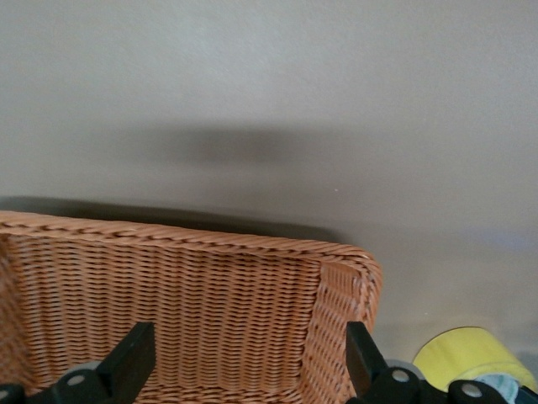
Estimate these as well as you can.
**If this photo were flipped vertically, would the yellow roll appear on the left or right side of the gripper?**
right

**Suppose the left side of the image were blacked out. Would the yellow roll be hidden?**
no

